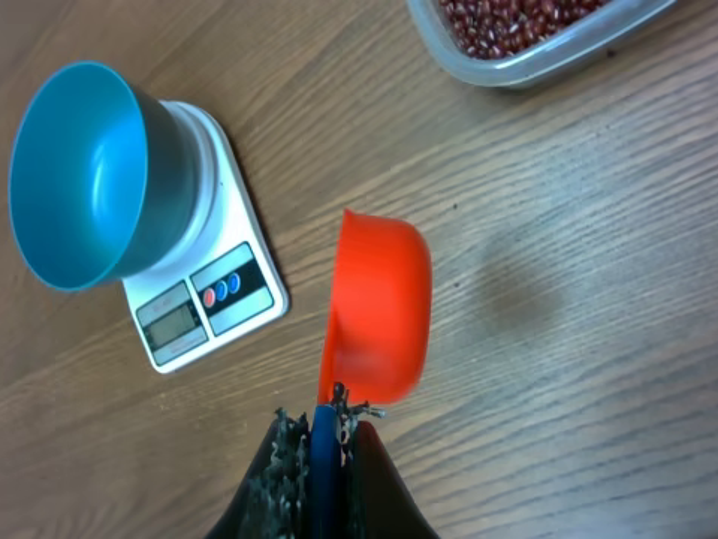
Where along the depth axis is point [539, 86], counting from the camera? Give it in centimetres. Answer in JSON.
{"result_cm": 30.1}
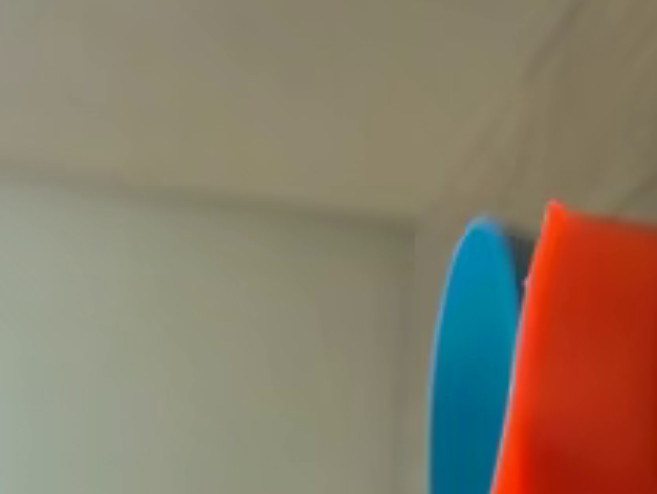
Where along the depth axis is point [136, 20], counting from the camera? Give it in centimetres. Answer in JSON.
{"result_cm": 78.9}
